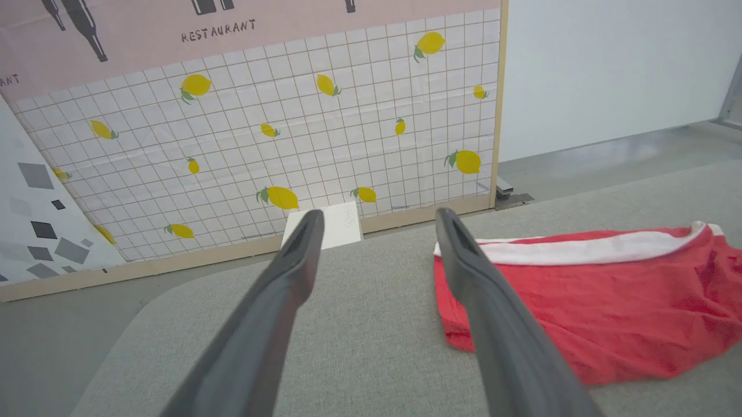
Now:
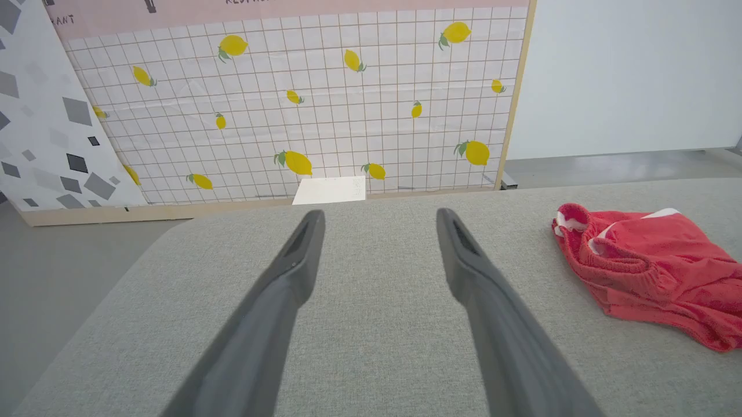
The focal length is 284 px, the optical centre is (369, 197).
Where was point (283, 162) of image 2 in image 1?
[266, 199]
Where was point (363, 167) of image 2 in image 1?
[352, 192]
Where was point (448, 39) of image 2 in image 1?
[423, 50]
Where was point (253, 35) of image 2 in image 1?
[216, 72]
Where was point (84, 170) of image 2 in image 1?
[53, 236]
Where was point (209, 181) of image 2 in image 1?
[189, 230]
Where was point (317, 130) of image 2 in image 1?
[298, 161]
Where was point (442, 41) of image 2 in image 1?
[417, 54]
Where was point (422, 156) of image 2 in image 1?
[412, 173]
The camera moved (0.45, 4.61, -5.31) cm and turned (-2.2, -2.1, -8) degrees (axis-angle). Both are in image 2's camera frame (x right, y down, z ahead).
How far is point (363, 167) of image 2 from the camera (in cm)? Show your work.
Same point in image 1: (352, 192)
Lens distortion: small
Corrected for the turn = (352, 192) rotated by (2.2, 2.1, 8) degrees = (364, 180)
Shift in y = 180 − 167 = 13 px
Pixels from centre = 180 − 197 = -17 px
Depth = (focal length × move down − pixels from centre × move ahead) ÷ shift = (284 × 4.61 − (-17) × (-5.31)) ÷ 13 = (1309.24 − 90.27) ÷ 13 = 1218.97 ÷ 13 = 93.8 cm
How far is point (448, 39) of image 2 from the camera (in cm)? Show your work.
Same point in image 1: (423, 50)
Lens distortion: small
Corrected for the turn = (423, 50) rotated by (2.2, 2.1, 8) degrees = (456, 45)
Shift in x = 456 − 448 = 8 px, too small to triangulate
Depth by eye ≈ 75.3 cm
